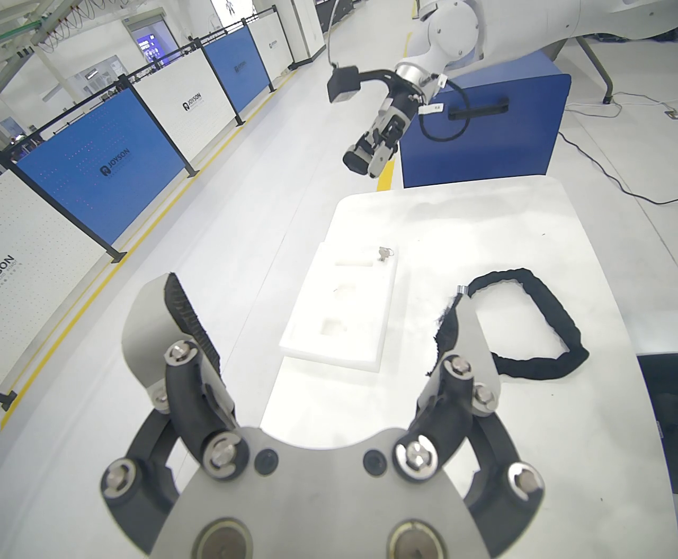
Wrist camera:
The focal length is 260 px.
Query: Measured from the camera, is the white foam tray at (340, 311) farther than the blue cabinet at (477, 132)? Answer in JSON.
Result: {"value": false}
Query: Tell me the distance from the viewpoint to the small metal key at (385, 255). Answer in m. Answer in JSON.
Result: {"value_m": 0.589}
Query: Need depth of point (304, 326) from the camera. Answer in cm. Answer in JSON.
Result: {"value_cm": 53.2}
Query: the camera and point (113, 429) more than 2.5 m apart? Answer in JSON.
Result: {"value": false}
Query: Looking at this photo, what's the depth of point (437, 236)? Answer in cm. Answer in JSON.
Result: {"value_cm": 62.1}
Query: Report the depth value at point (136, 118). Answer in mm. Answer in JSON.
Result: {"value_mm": 2563}
